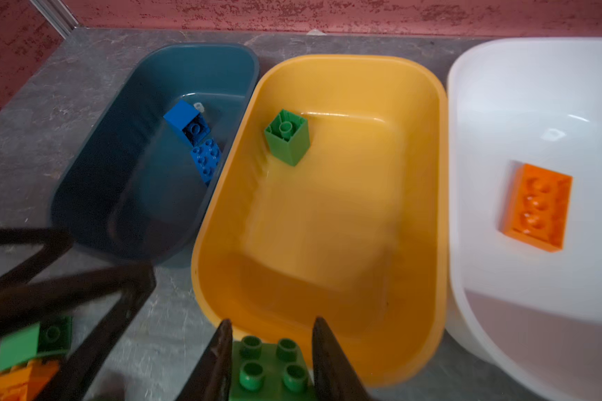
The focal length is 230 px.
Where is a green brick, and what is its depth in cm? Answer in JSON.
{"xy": [42, 340], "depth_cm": 21.2}
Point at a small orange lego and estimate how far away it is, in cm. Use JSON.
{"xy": [535, 220], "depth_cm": 18.5}
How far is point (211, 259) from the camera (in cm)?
18.5
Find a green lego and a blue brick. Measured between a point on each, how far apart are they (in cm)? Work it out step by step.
Green lego: at (287, 131), depth ≈ 23.0 cm
Blue brick: at (187, 124), depth ≈ 27.4 cm
Offset in the image plane ≈ 11.5 cm
Depth offset = 27.4 - 23.0 = 4.4 cm
Distance = √(offset in the image plane² + depth offset²) = √(11.5² + 4.4²) = 12.3 cm
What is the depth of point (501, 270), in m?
0.19
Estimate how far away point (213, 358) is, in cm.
6.5
